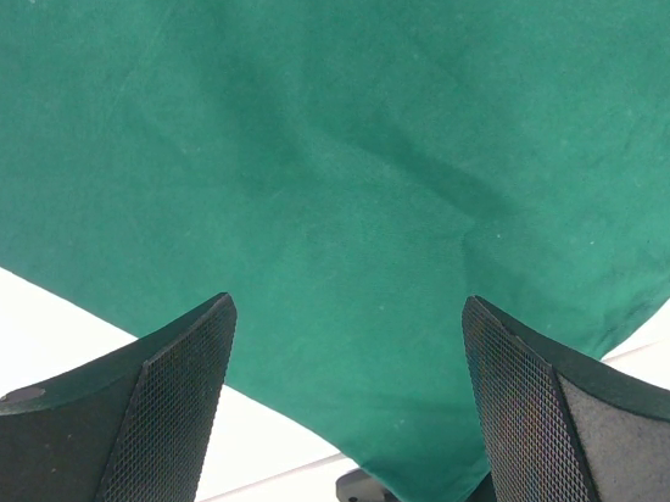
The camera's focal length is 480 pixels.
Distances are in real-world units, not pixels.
<question>Measure the straight-line distance from pixel (x=341, y=411) to pixel (x=59, y=335).</question>
<answer>about 170 mm</answer>
<question>At what distance from the camera does pixel (x=247, y=165) appear?</question>
<answer>about 228 mm</answer>
<question>Tell me if pixel (x=653, y=110) is nearer to the camera than 500 mm. Answer yes or no.</question>
<answer>yes</answer>
<question>Guess how far pixel (x=59, y=335) is from the lens.</question>
<answer>about 272 mm</answer>
<question>Tell me if pixel (x=361, y=388) is beyond 570 mm from the camera. Answer yes or no.</question>
<answer>no</answer>
